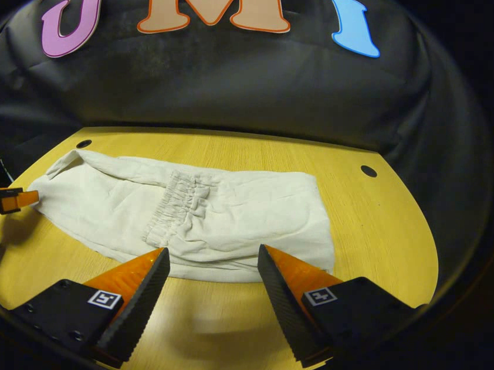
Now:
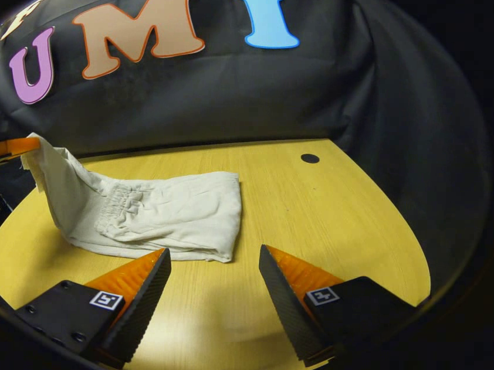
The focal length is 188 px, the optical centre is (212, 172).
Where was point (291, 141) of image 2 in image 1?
[348, 148]
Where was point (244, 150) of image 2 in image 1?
[306, 149]
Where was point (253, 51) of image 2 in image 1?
[337, 49]
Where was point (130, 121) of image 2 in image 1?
[182, 92]
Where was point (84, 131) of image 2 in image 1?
[118, 96]
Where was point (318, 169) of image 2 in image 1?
[377, 184]
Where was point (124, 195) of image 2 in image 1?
[188, 190]
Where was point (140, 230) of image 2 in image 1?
[224, 247]
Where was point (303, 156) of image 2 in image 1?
[362, 168]
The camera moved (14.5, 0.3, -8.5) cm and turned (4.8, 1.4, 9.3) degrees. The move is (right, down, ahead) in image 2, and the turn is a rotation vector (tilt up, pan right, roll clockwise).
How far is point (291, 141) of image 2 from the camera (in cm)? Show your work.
Same point in image 1: (348, 148)
Lens distortion: too large to triangulate
Depth: about 60.8 cm
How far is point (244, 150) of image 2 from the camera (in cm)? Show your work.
Same point in image 1: (306, 149)
Lens distortion: too large to triangulate
Depth: about 58.8 cm
